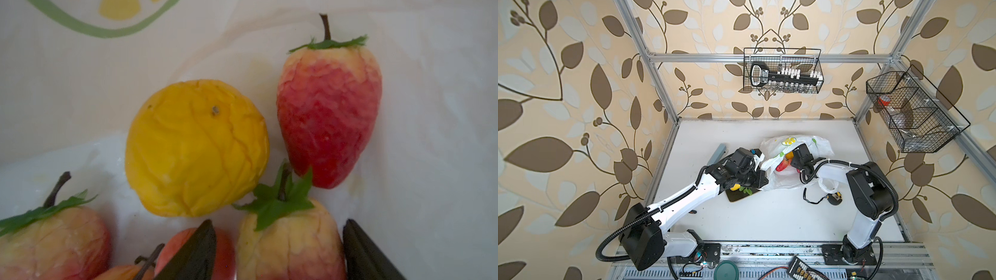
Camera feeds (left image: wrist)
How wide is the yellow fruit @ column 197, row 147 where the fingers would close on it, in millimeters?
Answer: About 61 mm, judging by the image.
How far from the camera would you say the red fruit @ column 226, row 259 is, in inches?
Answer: Maybe 4 in.
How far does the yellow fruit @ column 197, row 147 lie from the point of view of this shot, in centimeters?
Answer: About 8 cm.
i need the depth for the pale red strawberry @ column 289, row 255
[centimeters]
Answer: Estimated at 8 cm.
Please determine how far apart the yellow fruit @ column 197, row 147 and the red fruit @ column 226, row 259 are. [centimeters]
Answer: Looks like 6 cm.
